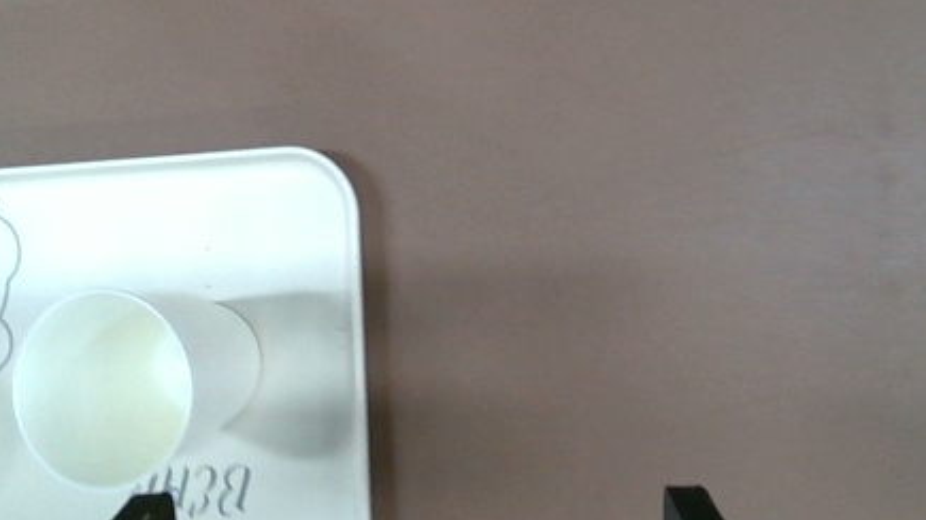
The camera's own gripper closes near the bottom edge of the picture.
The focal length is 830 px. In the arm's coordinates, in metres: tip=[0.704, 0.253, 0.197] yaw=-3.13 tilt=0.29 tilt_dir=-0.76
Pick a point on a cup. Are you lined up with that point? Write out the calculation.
Cup: pixel (122, 376)
Spot straight below the gripper: (543, 374)
Offset right in the picture ≈ -0.201 m
Offset up in the picture ≈ -0.002 m
Picture right, in the arm's axes = (cos(yaw), sin(yaw)) = (cos(-3.13), sin(-3.13)) = (-1.000, -0.012)
Picture up, in the arm's axes = (-sin(yaw), cos(yaw)) = (0.012, -1.000)
Move = offset right × picture right + offset up × picture up = -0.201 × (-1.000, -0.012) + (-0.002) × (0.012, -1.000) = (0.201, 0.004) m
Target = tip + move = (0.704, 0.253) + (0.201, 0.004) = (0.905, 0.257) m
Distance to move = √(0.201² + 0.004²) = 0.201 m
Lined up (within 0.02 m)? 0.201 ≥ 0.02, so no
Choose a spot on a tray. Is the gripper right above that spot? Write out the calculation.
Tray: pixel (250, 231)
Spot straight below the gripper: (543, 374)
Offset right in the picture ≈ -0.137 m
Offset up in the picture ≈ 0.066 m
Picture right, in the arm's axes = (cos(yaw), sin(yaw)) = (cos(-3.13), sin(-3.13)) = (-1.000, -0.012)
Picture up, in the arm's axes = (-sin(yaw), cos(yaw)) = (0.012, -1.000)
Move = offset right × picture right + offset up × picture up = -0.137 × (-1.000, -0.012) + 0.066 × (0.012, -1.000) = (0.138, -0.064) m
Target = tip + move = (0.704, 0.253) + (0.138, -0.064) = (0.842, 0.189) m
Distance to move = √(0.138² + (-0.064)²) = 0.152 m
Lined up (within 0.02 m)? 0.152 ≥ 0.02, so no
